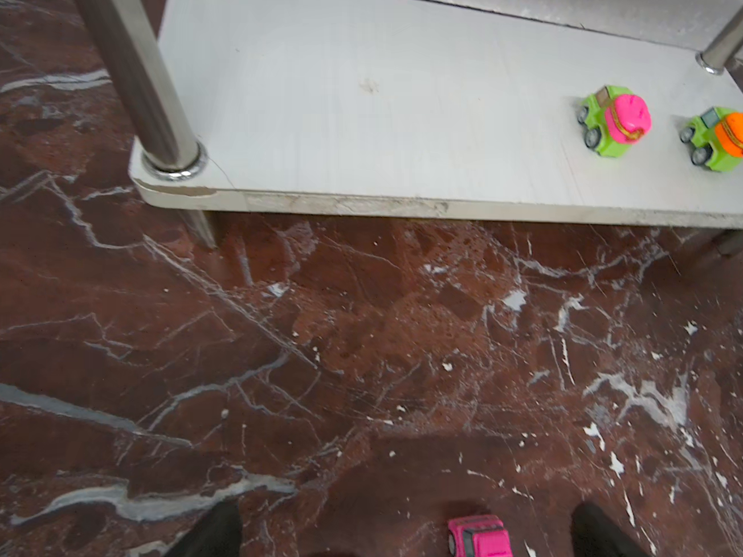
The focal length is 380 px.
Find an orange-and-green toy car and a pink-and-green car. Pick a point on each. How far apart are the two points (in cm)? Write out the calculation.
Orange-and-green toy car: pixel (725, 132), depth ≈ 28.3 cm
Pink-and-green car: pixel (615, 118), depth ≈ 26.2 cm
Gap in the image plane ≈ 9.3 cm
Depth gap = 28.3 - 26.2 = 2.1 cm
Straight-line distance = √(gap in the image plane² + depth gap²) = √(9.3² + 2.1²) = 9.5 cm
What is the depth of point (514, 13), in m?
0.51
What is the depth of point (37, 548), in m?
0.18
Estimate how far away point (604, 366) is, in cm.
28.6
